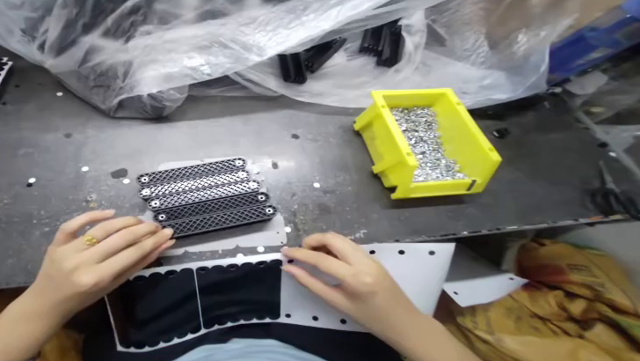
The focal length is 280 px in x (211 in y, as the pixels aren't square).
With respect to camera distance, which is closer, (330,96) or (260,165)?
(260,165)

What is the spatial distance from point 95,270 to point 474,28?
0.728 meters

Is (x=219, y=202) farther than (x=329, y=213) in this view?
No

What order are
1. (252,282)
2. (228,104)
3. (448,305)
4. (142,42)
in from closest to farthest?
(142,42) → (228,104) → (252,282) → (448,305)

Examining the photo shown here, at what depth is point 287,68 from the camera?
41.9 centimetres

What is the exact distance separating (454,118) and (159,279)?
0.509m

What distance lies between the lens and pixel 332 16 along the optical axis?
32.1 cm

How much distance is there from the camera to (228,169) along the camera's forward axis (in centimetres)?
33.0

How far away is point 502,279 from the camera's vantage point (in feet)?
2.366

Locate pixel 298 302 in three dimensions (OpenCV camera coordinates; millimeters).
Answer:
(-32, 200, 388)

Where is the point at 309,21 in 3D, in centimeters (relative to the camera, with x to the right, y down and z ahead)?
(-1.0, -24.9, 31.9)

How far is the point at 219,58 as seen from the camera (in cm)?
30.6

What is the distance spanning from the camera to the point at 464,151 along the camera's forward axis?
435 mm

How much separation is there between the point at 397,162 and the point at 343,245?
0.493 ft

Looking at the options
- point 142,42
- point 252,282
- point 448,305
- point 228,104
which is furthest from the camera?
point 448,305

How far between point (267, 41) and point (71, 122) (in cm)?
30.8

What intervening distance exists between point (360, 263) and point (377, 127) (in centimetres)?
22.7

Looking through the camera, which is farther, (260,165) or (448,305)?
(448,305)

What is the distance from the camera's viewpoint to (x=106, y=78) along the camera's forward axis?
28.1 centimetres

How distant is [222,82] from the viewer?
0.399m

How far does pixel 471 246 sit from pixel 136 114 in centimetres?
77.4

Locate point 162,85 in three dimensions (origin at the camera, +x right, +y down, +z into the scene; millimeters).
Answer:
(-193, -158, 298)

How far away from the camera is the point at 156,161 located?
0.328 metres
